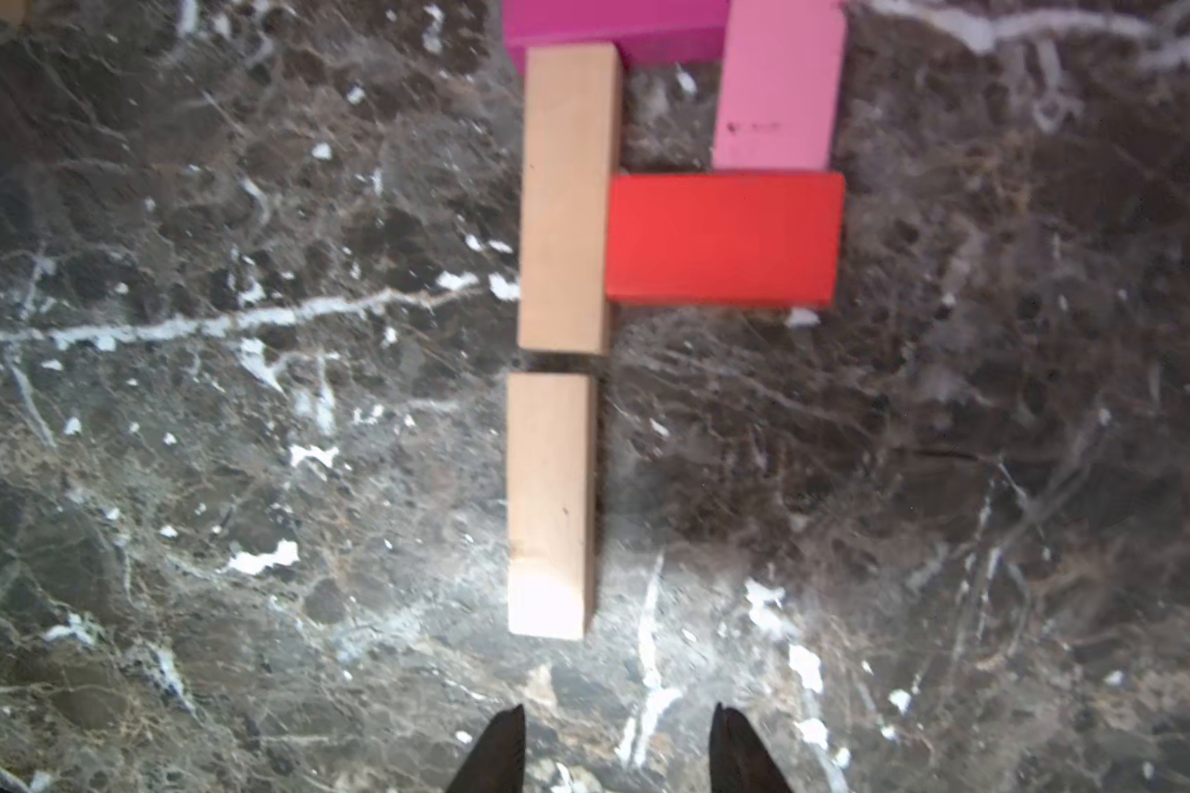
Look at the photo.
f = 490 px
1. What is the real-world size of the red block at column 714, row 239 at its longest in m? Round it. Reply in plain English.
Lengthwise, the red block at column 714, row 239 comes in at around 0.06 metres.
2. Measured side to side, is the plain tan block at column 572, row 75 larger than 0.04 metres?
No.
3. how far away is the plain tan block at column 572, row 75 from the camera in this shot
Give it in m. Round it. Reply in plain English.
The distance from the camera to the plain tan block at column 572, row 75 comes out to 0.13 metres.
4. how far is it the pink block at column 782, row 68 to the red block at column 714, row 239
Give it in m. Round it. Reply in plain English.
The 3D distance between the pink block at column 782, row 68 and the red block at column 714, row 239 comes to 0.04 metres.
